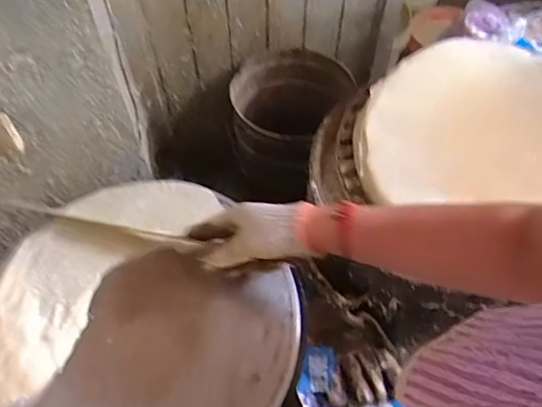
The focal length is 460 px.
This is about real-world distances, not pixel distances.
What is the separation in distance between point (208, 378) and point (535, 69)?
2.124ft

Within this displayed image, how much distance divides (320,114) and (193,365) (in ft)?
2.93

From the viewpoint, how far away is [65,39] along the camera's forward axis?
0.76 m

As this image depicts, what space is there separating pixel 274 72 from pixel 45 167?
59.7 centimetres

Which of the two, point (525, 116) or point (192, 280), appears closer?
point (192, 280)

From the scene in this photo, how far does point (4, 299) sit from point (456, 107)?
2.157 feet

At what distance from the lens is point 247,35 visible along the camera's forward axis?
1097mm

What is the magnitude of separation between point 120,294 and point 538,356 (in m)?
0.44

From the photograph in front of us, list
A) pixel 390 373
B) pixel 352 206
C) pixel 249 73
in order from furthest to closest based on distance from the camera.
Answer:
pixel 249 73 > pixel 390 373 > pixel 352 206

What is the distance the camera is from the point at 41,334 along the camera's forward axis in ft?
1.69

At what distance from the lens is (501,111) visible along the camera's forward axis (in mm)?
680

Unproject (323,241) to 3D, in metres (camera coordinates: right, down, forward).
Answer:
(0.052, 0.038, 0.472)

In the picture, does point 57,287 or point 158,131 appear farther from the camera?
point 158,131

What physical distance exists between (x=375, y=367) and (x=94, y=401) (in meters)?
0.40

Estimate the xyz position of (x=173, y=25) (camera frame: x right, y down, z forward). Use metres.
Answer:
(-0.224, -0.407, 1.039)

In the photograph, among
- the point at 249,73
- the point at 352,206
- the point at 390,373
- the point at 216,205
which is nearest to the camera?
the point at 352,206

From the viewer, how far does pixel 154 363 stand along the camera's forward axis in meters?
0.50

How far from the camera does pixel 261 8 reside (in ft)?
3.42

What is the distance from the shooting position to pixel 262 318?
0.53 meters

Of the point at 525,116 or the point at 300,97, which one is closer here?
the point at 525,116

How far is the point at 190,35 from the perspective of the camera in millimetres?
1067

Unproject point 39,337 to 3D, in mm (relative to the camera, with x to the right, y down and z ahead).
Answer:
(-258, 148, 509)

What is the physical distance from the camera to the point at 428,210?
0.45m
